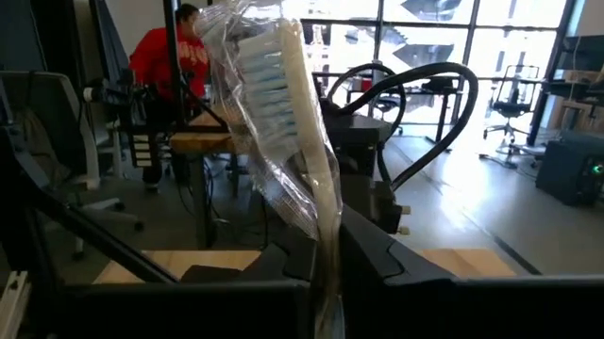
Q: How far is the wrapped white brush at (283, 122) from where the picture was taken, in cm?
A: 10
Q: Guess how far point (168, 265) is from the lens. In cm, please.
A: 56
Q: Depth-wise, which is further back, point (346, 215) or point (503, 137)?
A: point (503, 137)
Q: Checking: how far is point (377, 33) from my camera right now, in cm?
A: 408
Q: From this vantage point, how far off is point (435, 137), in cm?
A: 431
